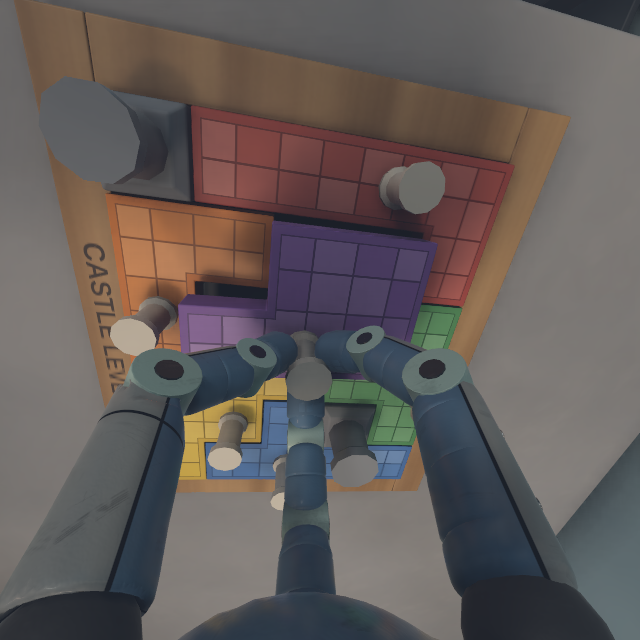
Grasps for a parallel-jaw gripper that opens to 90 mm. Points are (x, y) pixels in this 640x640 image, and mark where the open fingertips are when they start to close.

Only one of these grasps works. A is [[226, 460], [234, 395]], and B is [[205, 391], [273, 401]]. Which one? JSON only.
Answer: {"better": "A", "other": "misses"}

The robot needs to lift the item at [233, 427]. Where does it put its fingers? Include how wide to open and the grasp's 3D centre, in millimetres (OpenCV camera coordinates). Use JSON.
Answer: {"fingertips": [[199, 425], [263, 434]], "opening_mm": 42, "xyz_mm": [-59, 74, 190]}

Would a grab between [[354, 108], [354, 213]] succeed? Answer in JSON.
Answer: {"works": false, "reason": "slips"}

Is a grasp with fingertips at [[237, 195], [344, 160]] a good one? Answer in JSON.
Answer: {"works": false, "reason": "misses"}

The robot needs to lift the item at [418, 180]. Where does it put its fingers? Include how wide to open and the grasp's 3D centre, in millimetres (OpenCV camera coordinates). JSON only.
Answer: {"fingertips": [[397, 234], [407, 137]], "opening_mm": 43, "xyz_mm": [40, -64, 137]}

